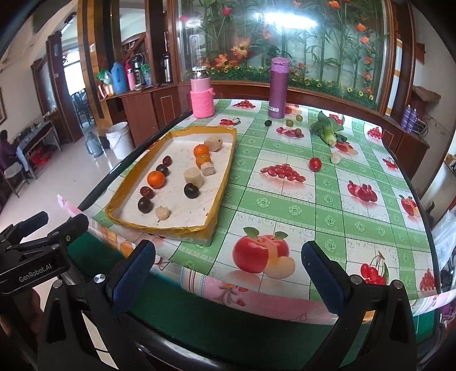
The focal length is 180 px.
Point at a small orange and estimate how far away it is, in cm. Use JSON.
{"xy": [156, 178], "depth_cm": 31.4}
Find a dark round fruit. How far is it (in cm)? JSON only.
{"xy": [190, 189], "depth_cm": 29.7}
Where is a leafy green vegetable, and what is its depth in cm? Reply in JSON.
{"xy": [327, 126], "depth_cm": 43.7}
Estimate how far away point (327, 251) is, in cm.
22.2
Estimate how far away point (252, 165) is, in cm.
37.4
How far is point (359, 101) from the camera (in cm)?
97.2
